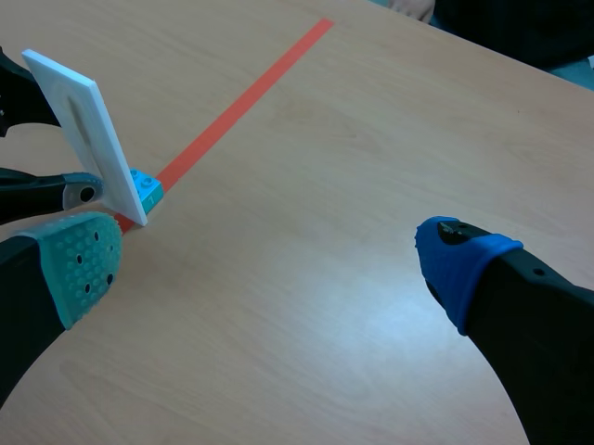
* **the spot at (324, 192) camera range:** 36.8 centimeters
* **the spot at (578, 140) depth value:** 45.7 centimeters
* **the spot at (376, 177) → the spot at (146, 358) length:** 27.2 centimeters
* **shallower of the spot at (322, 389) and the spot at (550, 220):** the spot at (322, 389)
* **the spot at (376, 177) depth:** 38.6 centimeters
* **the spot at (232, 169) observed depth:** 36.9 centimeters
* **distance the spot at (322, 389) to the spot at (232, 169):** 22.2 centimeters
